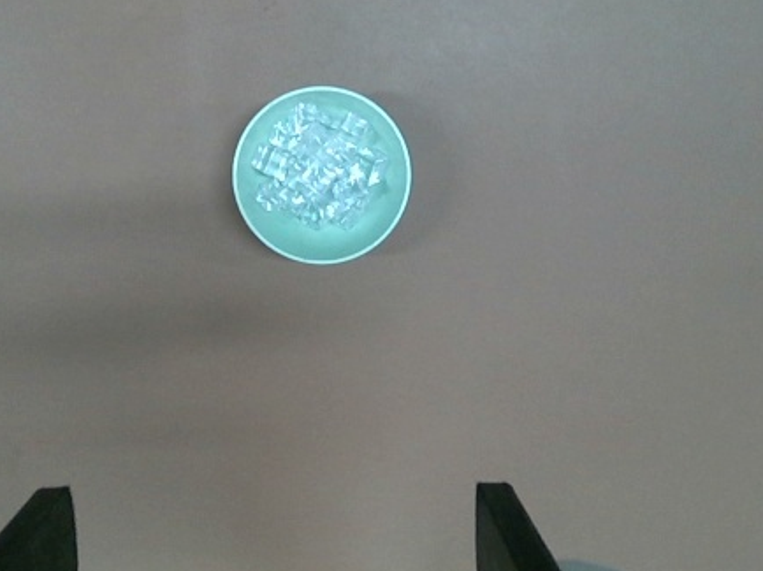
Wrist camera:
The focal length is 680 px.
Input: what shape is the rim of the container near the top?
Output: it's round.
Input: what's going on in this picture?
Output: a light green bowl holding a pile of clear, shiny pieces sits on a plain brownish-grey surface, with two dark gripper fingers poking in at the bottom.
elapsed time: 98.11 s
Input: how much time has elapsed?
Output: 98.11 seconds have elapsed.
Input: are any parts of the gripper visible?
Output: yes, two dark fingers show at the bottom edge.
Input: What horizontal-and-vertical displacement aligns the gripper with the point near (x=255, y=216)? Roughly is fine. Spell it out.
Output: Four centimetres left / four centimetres up.
